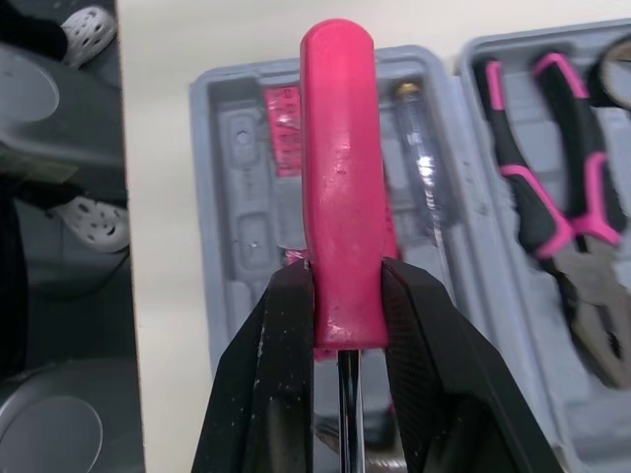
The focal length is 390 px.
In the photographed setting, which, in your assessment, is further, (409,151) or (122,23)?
(122,23)

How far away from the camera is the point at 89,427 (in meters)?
0.233

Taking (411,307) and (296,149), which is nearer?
(411,307)

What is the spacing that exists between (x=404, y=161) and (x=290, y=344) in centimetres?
13.3

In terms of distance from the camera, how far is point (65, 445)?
22.1cm

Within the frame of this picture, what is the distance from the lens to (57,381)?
0.771 feet

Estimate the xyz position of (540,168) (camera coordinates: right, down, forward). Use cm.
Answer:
(10.4, -3.2, 17.7)

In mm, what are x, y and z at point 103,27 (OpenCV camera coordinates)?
(-501, -499, 897)

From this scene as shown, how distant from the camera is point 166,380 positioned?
0.535ft

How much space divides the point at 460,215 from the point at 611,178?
7.3 centimetres

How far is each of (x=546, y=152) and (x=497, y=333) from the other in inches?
3.55

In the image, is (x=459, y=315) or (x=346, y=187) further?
(x=346, y=187)

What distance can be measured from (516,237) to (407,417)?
12.2 cm

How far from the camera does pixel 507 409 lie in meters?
0.057

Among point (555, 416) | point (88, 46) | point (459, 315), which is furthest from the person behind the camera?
point (88, 46)

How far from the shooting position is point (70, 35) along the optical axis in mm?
894

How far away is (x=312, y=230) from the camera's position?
9.6 centimetres

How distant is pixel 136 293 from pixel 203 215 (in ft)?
0.159

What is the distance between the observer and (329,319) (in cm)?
9.0

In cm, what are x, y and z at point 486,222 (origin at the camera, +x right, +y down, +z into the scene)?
(7.3, -0.7, 16.4)

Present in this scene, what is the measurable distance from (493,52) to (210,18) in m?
0.147

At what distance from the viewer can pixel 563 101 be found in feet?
0.597

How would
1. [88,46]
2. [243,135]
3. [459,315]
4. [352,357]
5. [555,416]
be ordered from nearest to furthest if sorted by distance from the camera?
[459,315], [352,357], [555,416], [243,135], [88,46]
